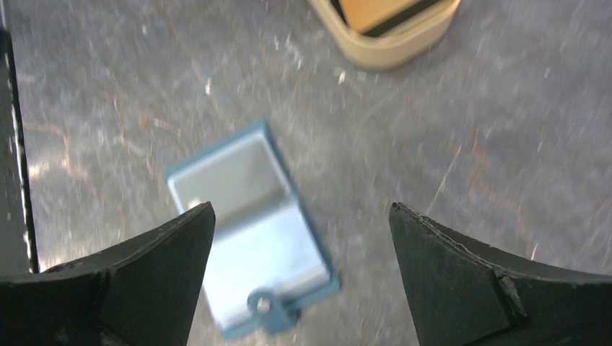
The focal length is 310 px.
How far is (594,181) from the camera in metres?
0.226

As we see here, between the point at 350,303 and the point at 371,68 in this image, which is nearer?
the point at 350,303

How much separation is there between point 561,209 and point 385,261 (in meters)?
0.133

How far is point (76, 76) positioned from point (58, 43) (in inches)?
2.11

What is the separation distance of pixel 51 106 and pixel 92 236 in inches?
6.14

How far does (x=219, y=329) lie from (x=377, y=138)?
0.669 feet

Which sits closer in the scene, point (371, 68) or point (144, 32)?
point (371, 68)

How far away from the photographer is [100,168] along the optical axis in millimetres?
304

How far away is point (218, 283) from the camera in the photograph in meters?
0.245

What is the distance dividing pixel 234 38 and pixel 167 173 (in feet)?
0.483

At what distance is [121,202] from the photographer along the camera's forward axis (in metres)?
0.292

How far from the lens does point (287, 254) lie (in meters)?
0.240

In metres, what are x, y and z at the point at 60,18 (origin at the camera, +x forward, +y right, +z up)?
(0.356, -0.281, 0.180)

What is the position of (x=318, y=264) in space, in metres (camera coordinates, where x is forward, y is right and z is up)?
(0.233, 0.011, -0.068)

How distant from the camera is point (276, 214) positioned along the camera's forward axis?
24.9 centimetres

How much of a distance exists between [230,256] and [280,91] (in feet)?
0.495

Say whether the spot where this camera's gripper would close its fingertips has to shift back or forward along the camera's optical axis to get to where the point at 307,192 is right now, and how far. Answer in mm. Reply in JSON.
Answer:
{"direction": "forward", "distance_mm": 113}

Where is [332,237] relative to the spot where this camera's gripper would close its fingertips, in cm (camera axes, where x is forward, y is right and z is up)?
(10.2, 2.4, -3.4)

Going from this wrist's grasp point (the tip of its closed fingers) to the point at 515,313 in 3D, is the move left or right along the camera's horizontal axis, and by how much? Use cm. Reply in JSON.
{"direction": "right", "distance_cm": 4.3}

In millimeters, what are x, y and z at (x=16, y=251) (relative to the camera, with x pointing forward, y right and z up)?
(300, -280, -76)

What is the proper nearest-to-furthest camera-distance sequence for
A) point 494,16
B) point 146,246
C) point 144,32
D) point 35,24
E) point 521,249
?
point 146,246 < point 521,249 < point 494,16 < point 144,32 < point 35,24

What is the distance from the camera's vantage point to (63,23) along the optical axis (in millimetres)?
354

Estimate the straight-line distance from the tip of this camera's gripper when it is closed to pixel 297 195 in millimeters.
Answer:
111

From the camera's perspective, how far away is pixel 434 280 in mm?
100

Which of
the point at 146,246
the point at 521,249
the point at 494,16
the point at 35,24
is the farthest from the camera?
the point at 35,24

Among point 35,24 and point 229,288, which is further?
point 35,24

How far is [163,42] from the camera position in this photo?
1.058 feet
